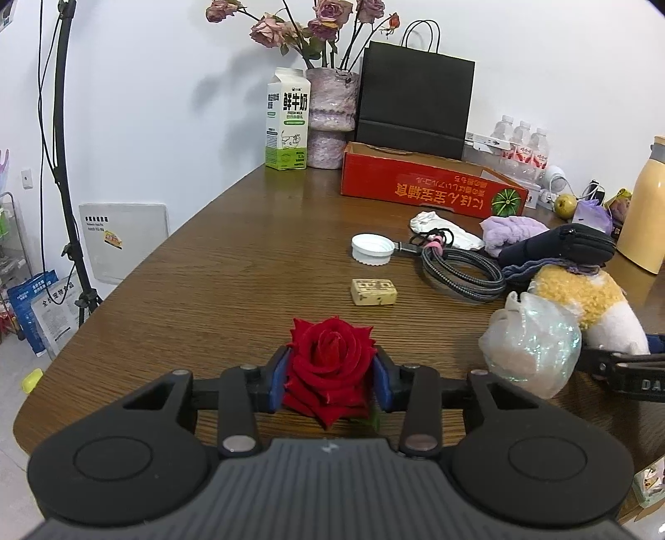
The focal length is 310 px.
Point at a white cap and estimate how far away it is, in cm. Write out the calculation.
Position in the image: (373, 250)
Endpoints: (352, 249), (393, 249)
Apparent span = 393 − 352 = 41 px
True span ≈ 3.9 cm
Distance = focal length × true span / apparent span = 310 × 3.9 / 41 = 29.5 cm
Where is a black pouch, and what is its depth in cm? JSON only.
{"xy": [576, 242], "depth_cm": 18.3}
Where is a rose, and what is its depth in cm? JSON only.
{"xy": [328, 385], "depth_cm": 12.3}
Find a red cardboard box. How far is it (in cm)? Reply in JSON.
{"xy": [414, 179], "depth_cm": 46.0}
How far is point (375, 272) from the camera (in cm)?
27.6
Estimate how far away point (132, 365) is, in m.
0.150
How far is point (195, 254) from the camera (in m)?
0.277
